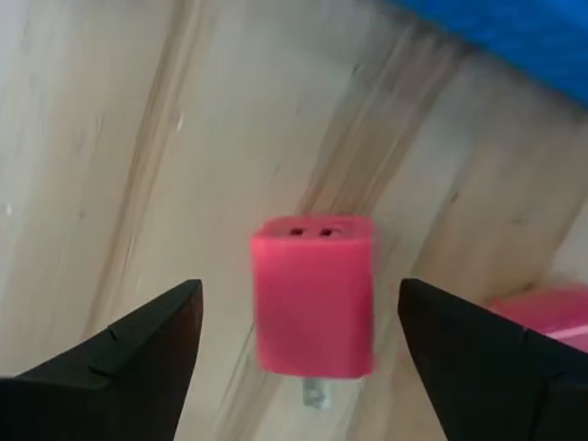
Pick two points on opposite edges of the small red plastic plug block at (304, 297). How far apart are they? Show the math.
Real size ≈ 3.2 cm
Edge pixels: (254, 297), (373, 297)
Apparent size = 373 - 254 = 119 px
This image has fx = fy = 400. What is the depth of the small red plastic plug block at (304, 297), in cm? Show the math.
Distance = focal length × real size / apparent size = 400 × 3.2 / 119 = 10.8 cm
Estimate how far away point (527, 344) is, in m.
0.068
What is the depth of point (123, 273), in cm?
14.0
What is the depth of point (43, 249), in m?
0.139
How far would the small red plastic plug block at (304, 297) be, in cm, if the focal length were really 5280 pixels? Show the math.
Distance = focal length × real size / apparent size = 5280 × 3.2 / 119 = 142.0 cm
